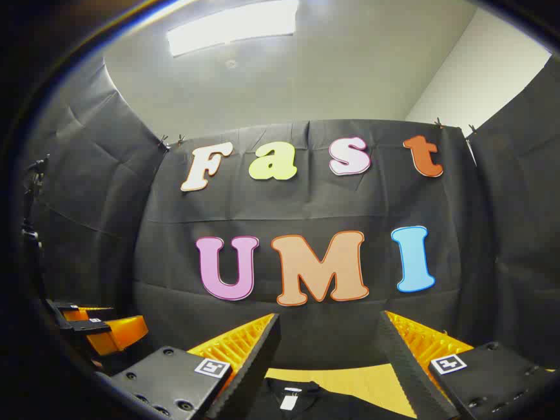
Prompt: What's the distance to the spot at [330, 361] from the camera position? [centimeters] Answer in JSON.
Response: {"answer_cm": 59.9}

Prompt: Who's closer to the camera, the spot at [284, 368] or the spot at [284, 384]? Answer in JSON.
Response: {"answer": "spot at [284, 384]"}

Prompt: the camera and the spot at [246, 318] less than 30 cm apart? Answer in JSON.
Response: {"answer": false}

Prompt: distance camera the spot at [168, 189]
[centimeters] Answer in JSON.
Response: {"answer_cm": 101.0}

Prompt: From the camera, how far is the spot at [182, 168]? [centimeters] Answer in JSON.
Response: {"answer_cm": 104.4}

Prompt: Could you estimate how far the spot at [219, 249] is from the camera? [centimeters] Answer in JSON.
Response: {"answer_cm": 85.7}

